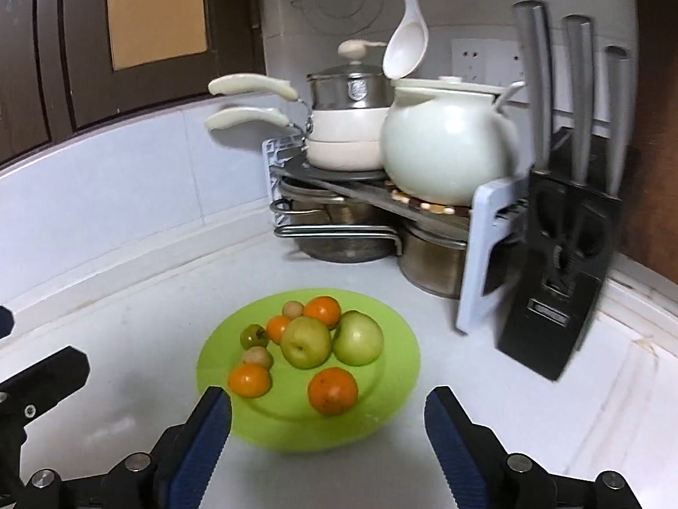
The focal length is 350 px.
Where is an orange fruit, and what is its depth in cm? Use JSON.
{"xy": [334, 388], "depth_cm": 28.1}
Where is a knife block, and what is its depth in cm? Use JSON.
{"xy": [573, 222], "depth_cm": 21.8}
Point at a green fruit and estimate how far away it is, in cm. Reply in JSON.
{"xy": [254, 334], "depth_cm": 35.7}
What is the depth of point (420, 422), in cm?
28.8
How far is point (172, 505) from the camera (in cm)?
6.4
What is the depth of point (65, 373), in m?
0.110
